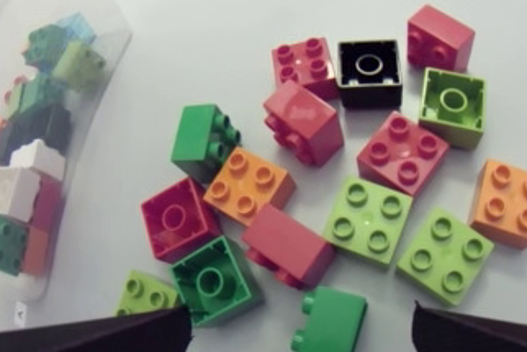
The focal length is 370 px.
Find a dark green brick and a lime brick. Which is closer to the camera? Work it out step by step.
Dark green brick: pixel (333, 329), depth ≈ 13.5 cm
Lime brick: pixel (146, 293), depth ≈ 16.9 cm
Comparison: 13.5 < 16.9
Closer: dark green brick
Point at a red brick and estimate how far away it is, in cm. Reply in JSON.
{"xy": [288, 248], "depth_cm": 14.8}
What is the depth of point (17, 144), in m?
0.169
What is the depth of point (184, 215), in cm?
17.3
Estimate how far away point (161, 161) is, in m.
0.212
